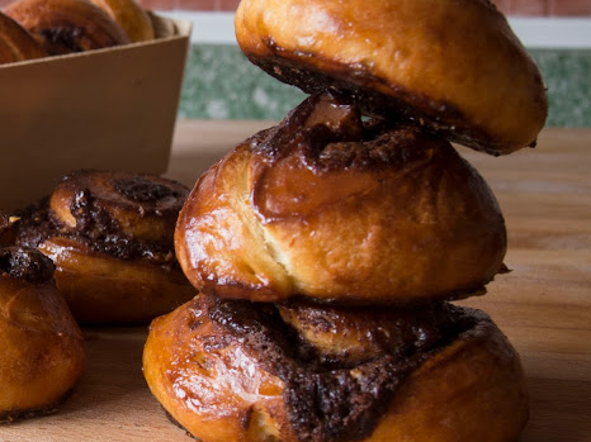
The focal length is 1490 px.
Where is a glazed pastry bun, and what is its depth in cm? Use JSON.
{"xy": [341, 383], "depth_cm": 37.7}
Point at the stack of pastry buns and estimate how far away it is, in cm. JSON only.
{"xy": [357, 224], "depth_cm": 37.1}
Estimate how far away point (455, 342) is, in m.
0.389
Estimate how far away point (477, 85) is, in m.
0.363
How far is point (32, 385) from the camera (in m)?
0.406
